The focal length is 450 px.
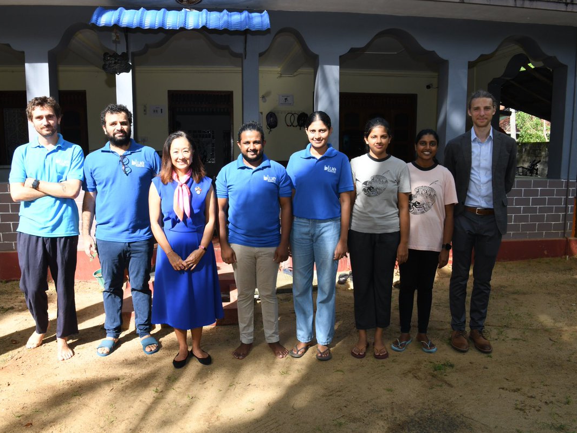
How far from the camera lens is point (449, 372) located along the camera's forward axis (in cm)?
314

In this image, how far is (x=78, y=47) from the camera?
7450mm

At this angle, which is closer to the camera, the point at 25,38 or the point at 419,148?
the point at 419,148

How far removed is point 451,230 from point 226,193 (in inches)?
63.9

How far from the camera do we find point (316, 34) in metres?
5.42

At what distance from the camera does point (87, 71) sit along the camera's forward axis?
9.14m

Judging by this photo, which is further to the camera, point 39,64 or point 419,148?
point 39,64

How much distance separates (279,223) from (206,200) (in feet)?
1.72

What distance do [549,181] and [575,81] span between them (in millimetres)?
1363

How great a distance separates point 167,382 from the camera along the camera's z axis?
297cm

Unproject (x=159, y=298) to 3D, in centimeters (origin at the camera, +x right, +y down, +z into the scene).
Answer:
(-89, 56, 309)

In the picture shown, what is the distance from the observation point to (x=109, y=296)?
335 cm

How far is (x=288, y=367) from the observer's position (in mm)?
3177

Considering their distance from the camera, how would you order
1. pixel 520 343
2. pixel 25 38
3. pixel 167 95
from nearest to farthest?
pixel 520 343, pixel 25 38, pixel 167 95

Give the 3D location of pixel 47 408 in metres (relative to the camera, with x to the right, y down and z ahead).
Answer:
(-1.44, 1.15, 2.67)

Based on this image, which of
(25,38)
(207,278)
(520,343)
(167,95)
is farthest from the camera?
(167,95)

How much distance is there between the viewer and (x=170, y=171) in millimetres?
3012

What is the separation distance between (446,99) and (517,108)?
619 cm

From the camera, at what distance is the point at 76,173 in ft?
10.4

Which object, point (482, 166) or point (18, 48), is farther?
point (18, 48)

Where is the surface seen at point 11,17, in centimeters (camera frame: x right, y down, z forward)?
(-311, -224, 499)

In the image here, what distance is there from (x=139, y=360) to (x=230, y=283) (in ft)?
4.18

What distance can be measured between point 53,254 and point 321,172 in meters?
2.02
